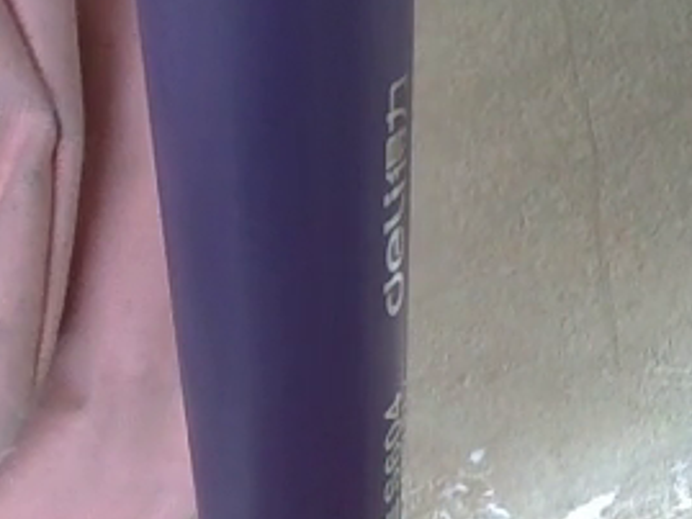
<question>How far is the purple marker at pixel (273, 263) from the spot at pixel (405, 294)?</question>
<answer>1 centimetre</answer>
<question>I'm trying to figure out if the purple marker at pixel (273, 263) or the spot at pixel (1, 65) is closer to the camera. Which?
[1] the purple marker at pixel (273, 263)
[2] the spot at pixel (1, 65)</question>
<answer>1</answer>
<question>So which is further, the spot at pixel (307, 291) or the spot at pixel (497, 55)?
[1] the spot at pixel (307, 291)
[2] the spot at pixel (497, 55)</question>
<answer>2</answer>
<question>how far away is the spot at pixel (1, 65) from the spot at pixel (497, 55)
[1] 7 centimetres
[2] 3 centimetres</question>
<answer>1</answer>
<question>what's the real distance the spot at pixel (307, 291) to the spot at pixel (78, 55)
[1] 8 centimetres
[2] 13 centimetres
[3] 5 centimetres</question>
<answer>1</answer>
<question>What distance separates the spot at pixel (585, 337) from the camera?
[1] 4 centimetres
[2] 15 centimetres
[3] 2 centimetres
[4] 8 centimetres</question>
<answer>2</answer>
